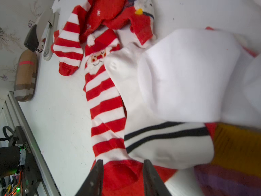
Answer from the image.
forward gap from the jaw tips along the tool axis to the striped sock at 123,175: 2.4 cm
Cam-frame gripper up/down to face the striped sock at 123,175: down
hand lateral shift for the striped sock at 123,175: right by 0.2 cm
